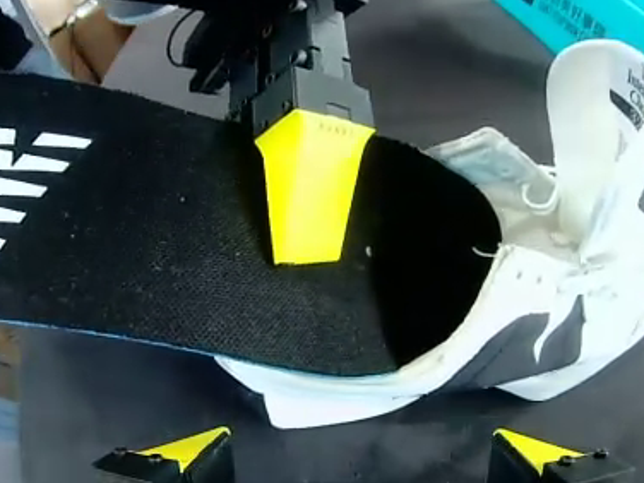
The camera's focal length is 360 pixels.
farthest of the black insole near x=132, y=226 and the point at x=459, y=100	The point at x=459, y=100.
the point at x=112, y=434 depth from viewpoint	0.19m.
less depth (the point at x=387, y=454 vs the point at x=173, y=48)	The point at x=387, y=454.
measured depth of the point at x=334, y=285	0.10m.
estimated depth of the point at x=283, y=110	0.08m.
sensor-to-point at x=459, y=465 distance	0.16m.
